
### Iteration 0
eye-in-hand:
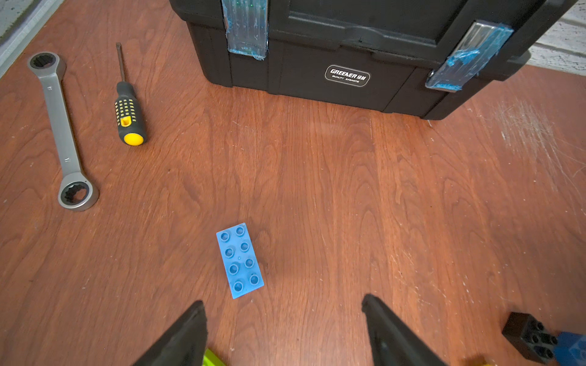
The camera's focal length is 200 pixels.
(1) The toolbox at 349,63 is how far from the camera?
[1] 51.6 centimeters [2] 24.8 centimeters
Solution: [2] 24.8 centimeters

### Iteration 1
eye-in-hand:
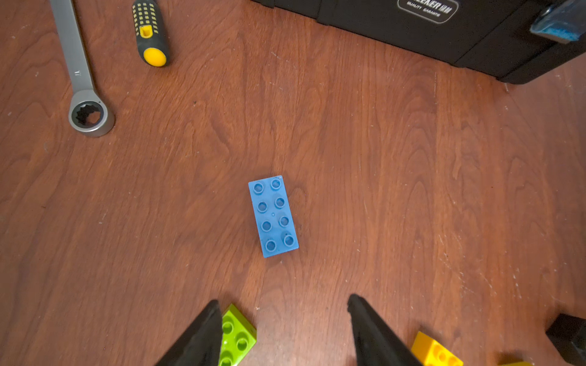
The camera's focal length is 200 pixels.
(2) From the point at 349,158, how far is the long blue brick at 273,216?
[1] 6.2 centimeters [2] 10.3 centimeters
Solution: [2] 10.3 centimeters
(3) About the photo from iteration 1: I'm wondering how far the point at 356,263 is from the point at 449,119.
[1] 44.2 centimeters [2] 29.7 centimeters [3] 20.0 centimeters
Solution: [3] 20.0 centimeters
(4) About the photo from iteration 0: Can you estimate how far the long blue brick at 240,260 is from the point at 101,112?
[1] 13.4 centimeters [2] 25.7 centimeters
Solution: [2] 25.7 centimeters
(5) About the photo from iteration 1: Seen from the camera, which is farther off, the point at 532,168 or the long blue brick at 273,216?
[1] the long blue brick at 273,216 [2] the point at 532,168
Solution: [2] the point at 532,168
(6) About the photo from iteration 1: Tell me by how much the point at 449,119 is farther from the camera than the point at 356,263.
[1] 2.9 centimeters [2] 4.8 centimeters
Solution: [2] 4.8 centimeters
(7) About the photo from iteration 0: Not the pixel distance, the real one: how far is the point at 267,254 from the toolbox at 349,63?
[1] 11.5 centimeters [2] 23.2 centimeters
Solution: [2] 23.2 centimeters
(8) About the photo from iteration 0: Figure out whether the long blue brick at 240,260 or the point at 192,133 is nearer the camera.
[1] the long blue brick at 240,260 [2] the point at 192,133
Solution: [1] the long blue brick at 240,260
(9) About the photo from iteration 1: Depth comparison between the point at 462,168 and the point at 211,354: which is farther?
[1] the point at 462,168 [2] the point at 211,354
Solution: [1] the point at 462,168
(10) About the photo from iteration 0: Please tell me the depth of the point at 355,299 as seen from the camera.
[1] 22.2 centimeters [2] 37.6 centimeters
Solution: [1] 22.2 centimeters
